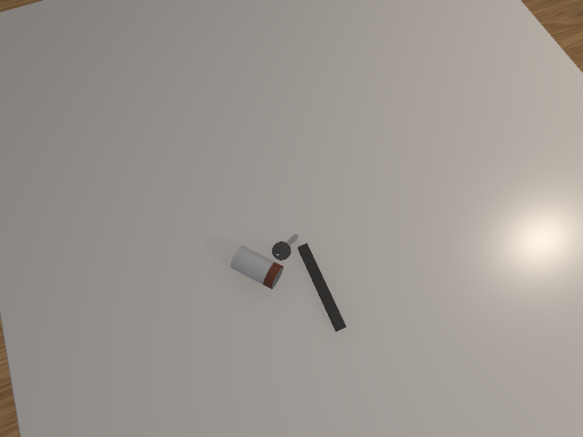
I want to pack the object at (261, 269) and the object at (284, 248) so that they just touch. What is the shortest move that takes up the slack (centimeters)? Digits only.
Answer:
1.3
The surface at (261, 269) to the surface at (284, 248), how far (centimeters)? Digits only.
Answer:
5.6
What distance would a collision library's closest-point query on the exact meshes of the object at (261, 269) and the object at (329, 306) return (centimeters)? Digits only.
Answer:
3.0
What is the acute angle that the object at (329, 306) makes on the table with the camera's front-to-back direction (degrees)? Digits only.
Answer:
23
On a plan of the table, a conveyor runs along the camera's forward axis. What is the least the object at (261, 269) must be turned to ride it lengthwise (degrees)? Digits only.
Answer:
62
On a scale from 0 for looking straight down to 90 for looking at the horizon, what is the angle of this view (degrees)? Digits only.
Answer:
24
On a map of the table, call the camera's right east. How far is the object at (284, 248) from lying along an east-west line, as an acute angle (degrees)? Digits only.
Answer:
46
